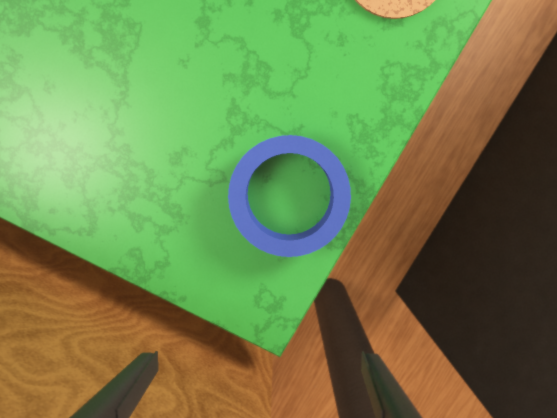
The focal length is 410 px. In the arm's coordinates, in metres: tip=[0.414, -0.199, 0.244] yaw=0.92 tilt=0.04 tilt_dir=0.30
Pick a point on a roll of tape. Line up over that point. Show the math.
Roll of tape: at (289, 240)
Going straight down, the gripper lands at: (273, 214)
Gap right in the image ~ 0.014 m
Gap up in the image ~ -0.020 m
Image right, in the arm's axes = (cos(yaw), sin(yaw)) = (cos(0.92), sin(0.92)) = (0.606, 0.796)
Image up, in the arm's axes = (-sin(yaw), cos(yaw)) = (-0.796, 0.606)
Move = gap right * image right + gap up * image up = 0.014 * (0.606, 0.796) + (-0.020) * (-0.796, 0.606) = (0.024, -0.001) m
Goal = tip + move = (0.414, -0.199) + (0.024, -0.001) = (0.438, -0.200) m
Distance to move = sqrt(0.024**2 + (-0.001)**2) = 0.024 m
Already lined up (within 0.02 m)? 0.024 >= 0.02, so no
